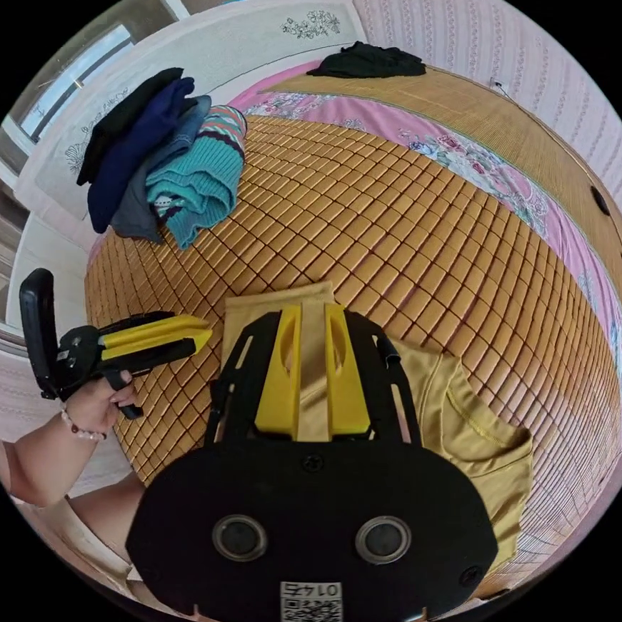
Question: Which would the camera see as farther away: pixel (198, 254) or pixel (476, 338)?
Answer: That's pixel (198, 254).

Question: quick q: pixel (275, 234) farther from cam than pixel (450, 277)? (yes/no)
Answer: Yes.

Question: How far is pixel (483, 363) from me, looking through this camera? (Unit: millimetres)
Answer: Maybe 207 millimeters.

